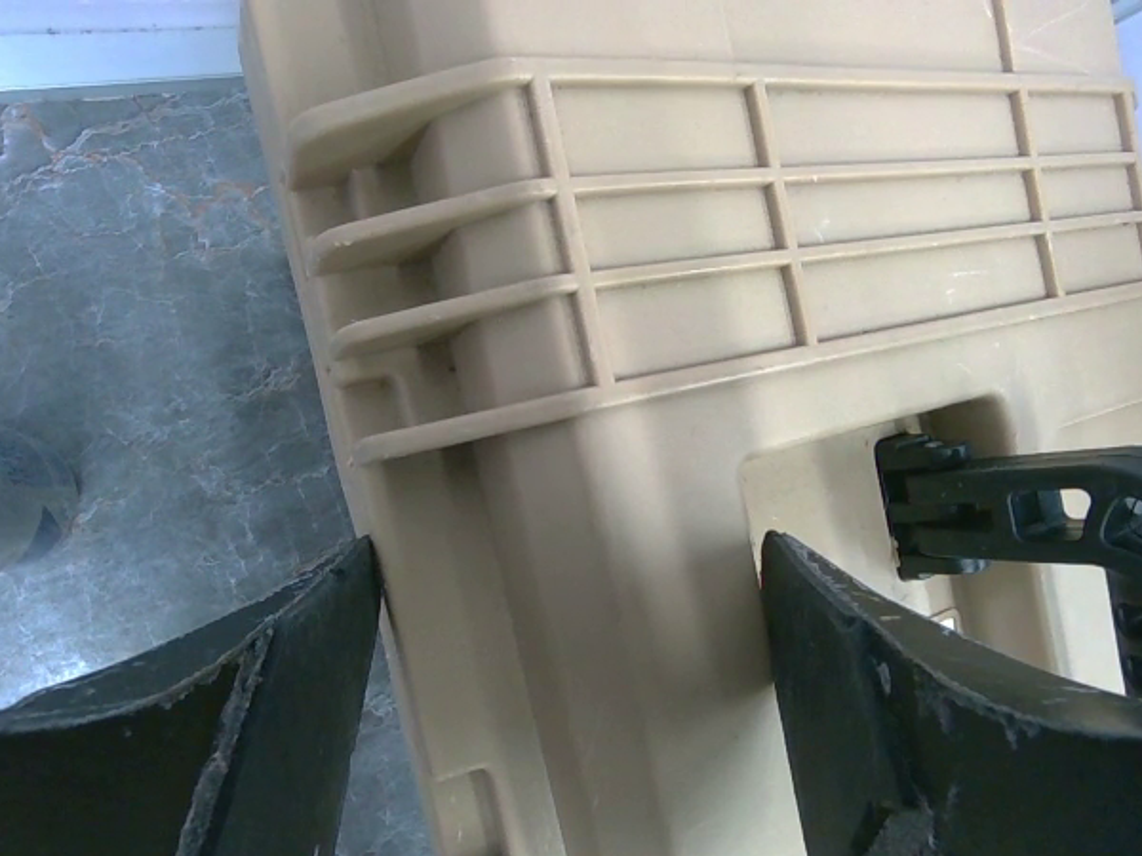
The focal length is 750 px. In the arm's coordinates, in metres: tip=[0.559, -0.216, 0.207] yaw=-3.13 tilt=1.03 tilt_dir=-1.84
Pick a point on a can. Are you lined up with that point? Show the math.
Can: at (19, 489)
Going straight down, the gripper lands at: (572, 557)
Offset right in the image ≈ -0.113 m
Offset up in the image ≈ 0.016 m
Image right, in the arm's axes = (cos(yaw), sin(yaw)) = (cos(-3.13), sin(-3.13)) = (-1.000, -0.012)
Image up, in the arm's axes = (-sin(yaw), cos(yaw)) = (0.012, -1.000)
Move = offset right · image right + offset up · image up = -0.113 · (-1.000, -0.012) + 0.016 · (0.012, -1.000) = (0.113, -0.015) m
New position = tip + move = (0.559, -0.216) + (0.113, -0.015) = (0.672, -0.231) m
Length of the move = √(0.113² + (-0.015)²) = 0.114 m
Lined up (within 0.02 m)? 0.114 ≥ 0.02, so no
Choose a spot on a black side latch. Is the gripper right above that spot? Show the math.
Black side latch: at (962, 512)
Going straight down, the gripper lands at: (572, 557)
Offset right in the image ≈ 0.089 m
Offset up in the image ≈ 0.009 m
Image right, in the arm's axes = (cos(yaw), sin(yaw)) = (cos(-3.13), sin(-3.13)) = (-1.000, -0.012)
Image up, in the arm's axes = (-sin(yaw), cos(yaw)) = (0.012, -1.000)
Move = offset right · image right + offset up · image up = 0.089 · (-1.000, -0.012) + 0.009 · (0.012, -1.000) = (-0.089, -0.010) m
New position = tip + move = (0.559, -0.216) + (-0.089, -0.010) = (0.470, -0.226) m
Length of the move = √((-0.089)² + (-0.010)²) = 0.090 m
Lined up (within 0.02 m)? 0.090 ≥ 0.02, so no
